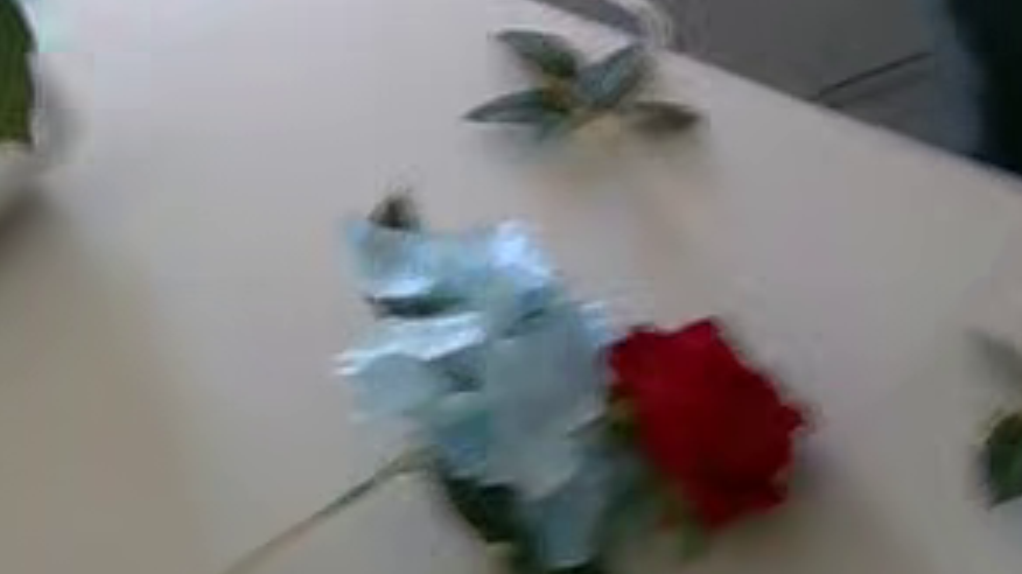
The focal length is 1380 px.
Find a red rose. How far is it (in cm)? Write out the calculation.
Pixel: (698, 411)
Endpoints: (635, 329), (778, 501)
Span in the image = √((778 − 635)² + (501 − 329)²) = 224 px
Real span ≈ 9.0 cm
Distance from the camera = focal length × real span ÷ span in the image = 1380 × 9.0 ÷ 224 = 55.4 cm
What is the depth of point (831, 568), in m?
0.537
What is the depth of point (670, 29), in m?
1.982
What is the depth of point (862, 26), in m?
1.881
